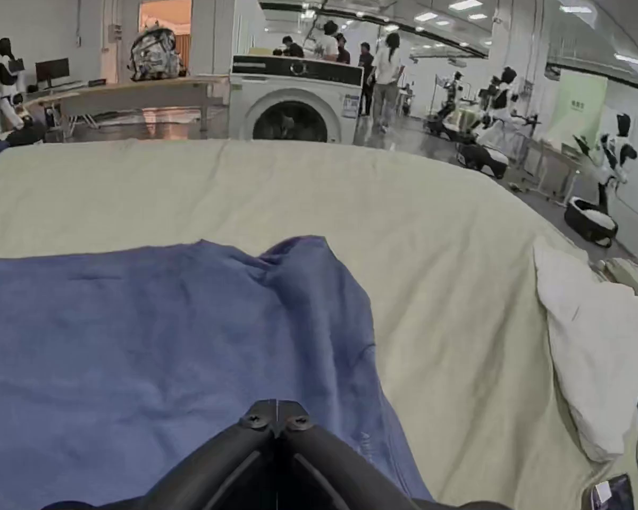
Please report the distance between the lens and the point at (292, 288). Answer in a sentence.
The camera's distance to the point at (292, 288) comes out to 27.1cm.
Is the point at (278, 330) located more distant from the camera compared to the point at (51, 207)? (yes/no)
No.
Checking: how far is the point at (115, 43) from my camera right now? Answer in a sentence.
From where the picture was taken, the point at (115, 43) is about 401.0cm away.
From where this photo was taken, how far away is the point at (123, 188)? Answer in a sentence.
Seen from the camera, the point at (123, 188) lies at a depth of 44.5cm.
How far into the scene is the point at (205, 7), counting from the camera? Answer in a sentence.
From the lens, the point at (205, 7) is about 427.4cm away.
